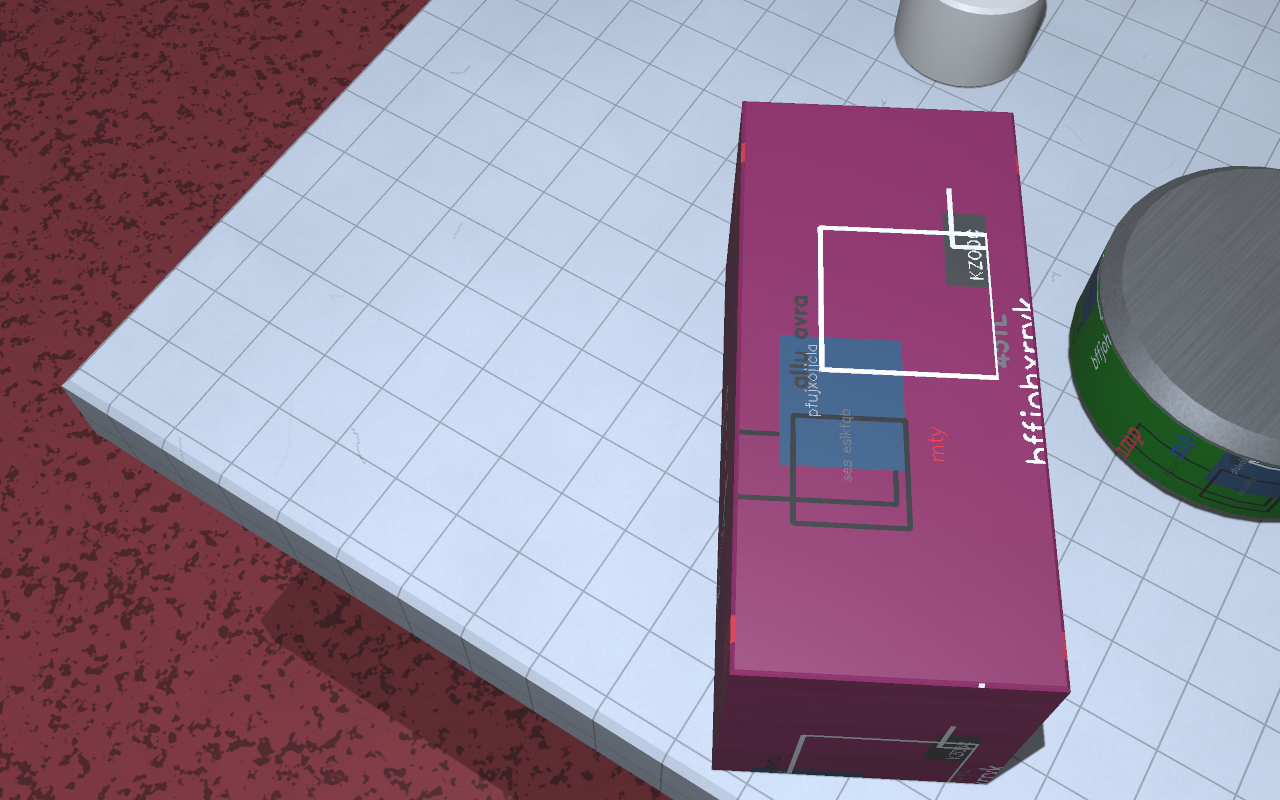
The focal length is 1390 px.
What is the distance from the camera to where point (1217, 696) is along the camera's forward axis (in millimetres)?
315

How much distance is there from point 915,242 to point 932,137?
0.03m

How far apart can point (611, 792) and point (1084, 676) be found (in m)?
0.94

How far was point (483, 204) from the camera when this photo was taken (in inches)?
15.03

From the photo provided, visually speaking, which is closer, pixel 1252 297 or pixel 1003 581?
pixel 1003 581

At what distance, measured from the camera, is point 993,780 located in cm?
30.6

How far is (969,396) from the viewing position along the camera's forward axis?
274mm

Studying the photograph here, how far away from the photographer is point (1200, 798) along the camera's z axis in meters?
0.30

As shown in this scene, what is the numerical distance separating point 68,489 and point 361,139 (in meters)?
1.08

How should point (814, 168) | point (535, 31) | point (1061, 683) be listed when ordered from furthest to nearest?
point (535, 31) → point (814, 168) → point (1061, 683)

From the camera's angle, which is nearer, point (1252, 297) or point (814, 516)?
point (814, 516)

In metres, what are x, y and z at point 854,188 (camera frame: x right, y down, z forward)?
(0.046, -0.045, 0.299)

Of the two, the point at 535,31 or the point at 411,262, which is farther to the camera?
the point at 535,31

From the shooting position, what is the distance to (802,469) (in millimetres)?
266

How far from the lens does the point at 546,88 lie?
0.40 m

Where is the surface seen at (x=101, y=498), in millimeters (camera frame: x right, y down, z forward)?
(-519, 95, 1343)

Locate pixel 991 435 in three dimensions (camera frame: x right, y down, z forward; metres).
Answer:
(0.068, 0.007, 0.270)

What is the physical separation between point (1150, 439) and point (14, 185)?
57.62 inches

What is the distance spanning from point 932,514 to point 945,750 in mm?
55

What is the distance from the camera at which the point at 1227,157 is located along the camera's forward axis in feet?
1.28

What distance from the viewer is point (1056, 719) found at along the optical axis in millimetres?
313

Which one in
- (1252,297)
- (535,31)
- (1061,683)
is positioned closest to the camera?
(1061,683)

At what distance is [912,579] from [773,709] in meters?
0.04
